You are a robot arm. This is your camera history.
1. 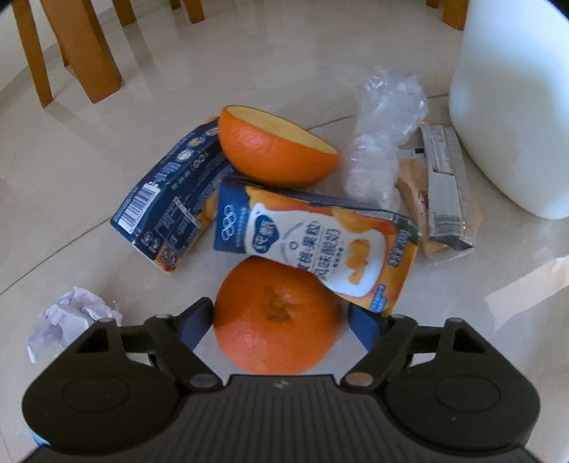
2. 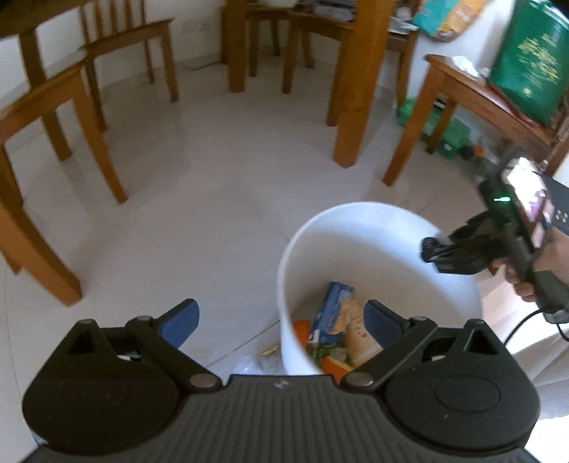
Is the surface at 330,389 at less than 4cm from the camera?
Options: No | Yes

No

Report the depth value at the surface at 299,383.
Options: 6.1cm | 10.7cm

6.1cm

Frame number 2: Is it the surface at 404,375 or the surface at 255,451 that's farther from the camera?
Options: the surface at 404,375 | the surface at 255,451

the surface at 404,375

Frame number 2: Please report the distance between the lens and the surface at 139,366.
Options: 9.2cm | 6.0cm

6.0cm

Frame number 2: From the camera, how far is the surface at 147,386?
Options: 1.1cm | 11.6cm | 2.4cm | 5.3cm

5.3cm

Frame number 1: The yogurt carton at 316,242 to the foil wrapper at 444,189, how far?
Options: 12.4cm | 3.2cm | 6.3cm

12.4cm

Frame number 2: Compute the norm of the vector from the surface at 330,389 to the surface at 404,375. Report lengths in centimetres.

2.1cm

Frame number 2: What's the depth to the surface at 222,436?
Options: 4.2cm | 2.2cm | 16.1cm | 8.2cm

4.2cm

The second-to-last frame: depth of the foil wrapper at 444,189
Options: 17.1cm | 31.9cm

17.1cm

